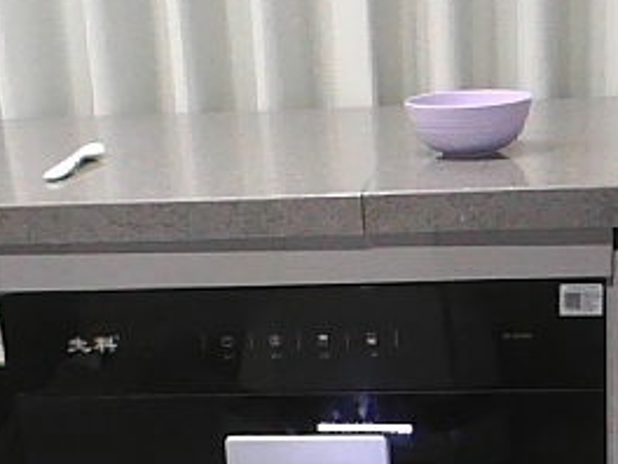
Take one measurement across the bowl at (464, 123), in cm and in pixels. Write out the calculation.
Real size: about 11.1 cm
Endpoints: (413, 123), (523, 123)
Size in the image = 523 - 413 = 110 px
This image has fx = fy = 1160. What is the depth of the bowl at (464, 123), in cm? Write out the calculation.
Distance from the camera = focal length * real size / size in the image = 1160 * 11.1 / 110 = 117.1 cm
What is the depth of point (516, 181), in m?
1.07
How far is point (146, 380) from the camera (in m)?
1.14
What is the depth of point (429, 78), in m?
1.66
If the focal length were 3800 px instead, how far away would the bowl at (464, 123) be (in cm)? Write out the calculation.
Distance from the camera = focal length * real size / size in the image = 3800 * 11.1 / 110 = 383.5 cm
